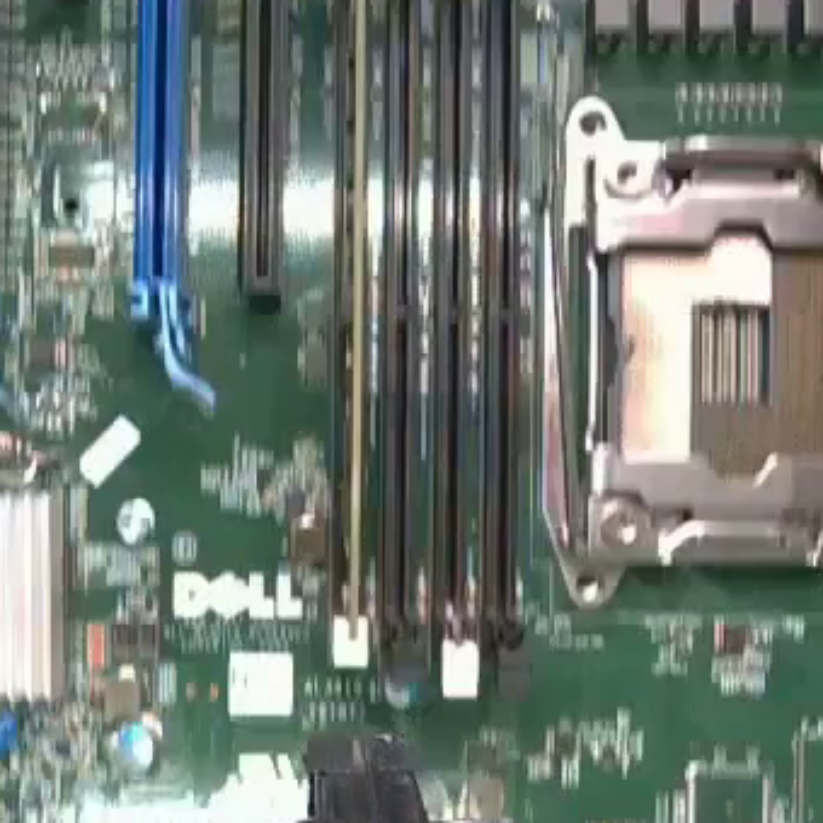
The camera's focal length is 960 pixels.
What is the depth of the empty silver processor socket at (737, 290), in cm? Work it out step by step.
Physical size: about 8.5 cm
Edge pixels: (737, 139), (737, 562)
Size in pixels = 562 - 139 = 423 px
Depth = focal length * physical size / size in pixels = 960 * 8.5 / 423 = 19.3 cm
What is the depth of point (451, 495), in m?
0.191
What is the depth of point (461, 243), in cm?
19.3
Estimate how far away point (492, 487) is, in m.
0.192
